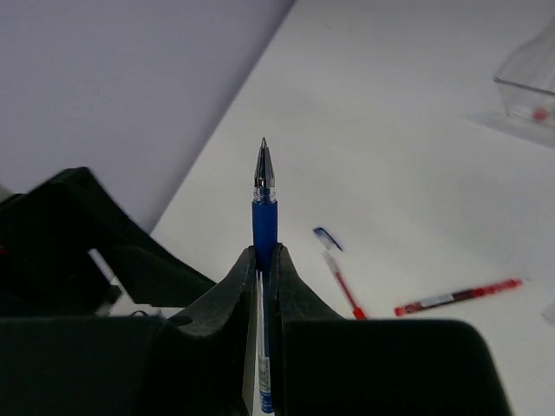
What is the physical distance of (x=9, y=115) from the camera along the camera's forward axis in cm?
50.2

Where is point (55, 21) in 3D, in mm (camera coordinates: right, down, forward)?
(-319, -271, 484)

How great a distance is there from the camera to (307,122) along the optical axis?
52.6 centimetres

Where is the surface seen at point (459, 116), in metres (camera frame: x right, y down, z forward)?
(0.203, -0.106, 0.384)

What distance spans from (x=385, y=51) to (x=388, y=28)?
42 mm

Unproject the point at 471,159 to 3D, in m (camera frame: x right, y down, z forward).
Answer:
(0.204, -0.055, 0.361)

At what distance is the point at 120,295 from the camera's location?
0.801 feet

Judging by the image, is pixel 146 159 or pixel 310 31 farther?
pixel 146 159

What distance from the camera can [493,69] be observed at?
0.378 m

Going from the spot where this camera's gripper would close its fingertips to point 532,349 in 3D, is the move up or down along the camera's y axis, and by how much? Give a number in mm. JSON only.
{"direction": "down", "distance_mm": 96}

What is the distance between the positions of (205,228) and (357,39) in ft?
1.276

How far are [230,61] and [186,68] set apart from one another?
3.58 inches

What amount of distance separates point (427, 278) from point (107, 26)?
1.881 feet

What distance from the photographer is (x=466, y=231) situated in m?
0.340

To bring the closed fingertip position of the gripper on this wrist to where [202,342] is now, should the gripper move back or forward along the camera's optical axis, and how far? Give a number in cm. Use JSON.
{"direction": "back", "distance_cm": 10.6}

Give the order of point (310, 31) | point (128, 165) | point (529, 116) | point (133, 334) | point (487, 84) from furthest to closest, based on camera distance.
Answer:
point (128, 165)
point (310, 31)
point (487, 84)
point (529, 116)
point (133, 334)

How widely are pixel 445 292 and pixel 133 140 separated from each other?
0.558 m

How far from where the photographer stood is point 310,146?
0.505 m

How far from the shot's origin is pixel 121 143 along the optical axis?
2.012ft

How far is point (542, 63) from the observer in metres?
0.348

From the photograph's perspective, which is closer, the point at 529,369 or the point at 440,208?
the point at 529,369

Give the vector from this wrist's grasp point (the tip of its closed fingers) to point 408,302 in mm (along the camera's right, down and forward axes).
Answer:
(138, 75, 201)

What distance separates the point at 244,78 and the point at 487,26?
1.438ft

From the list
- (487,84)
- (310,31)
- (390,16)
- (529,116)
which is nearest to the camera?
(529,116)

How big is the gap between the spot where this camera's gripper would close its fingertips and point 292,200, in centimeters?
34.4

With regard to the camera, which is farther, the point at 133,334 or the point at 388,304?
the point at 388,304

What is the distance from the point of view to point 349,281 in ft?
1.304
